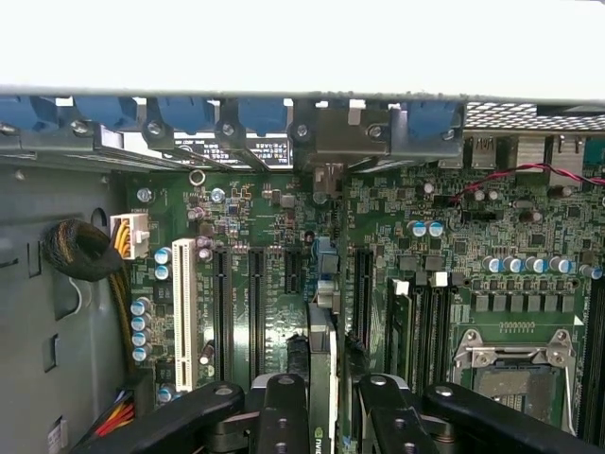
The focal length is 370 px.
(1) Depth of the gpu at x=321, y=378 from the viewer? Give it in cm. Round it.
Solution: approximately 14 centimetres
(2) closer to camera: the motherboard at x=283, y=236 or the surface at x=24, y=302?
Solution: the surface at x=24, y=302
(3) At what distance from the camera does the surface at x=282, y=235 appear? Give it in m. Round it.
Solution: approximately 0.22 metres
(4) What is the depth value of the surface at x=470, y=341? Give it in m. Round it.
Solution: approximately 0.22 metres
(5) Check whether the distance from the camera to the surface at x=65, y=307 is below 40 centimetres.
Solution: yes
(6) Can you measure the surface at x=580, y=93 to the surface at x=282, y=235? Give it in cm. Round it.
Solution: approximately 16 centimetres
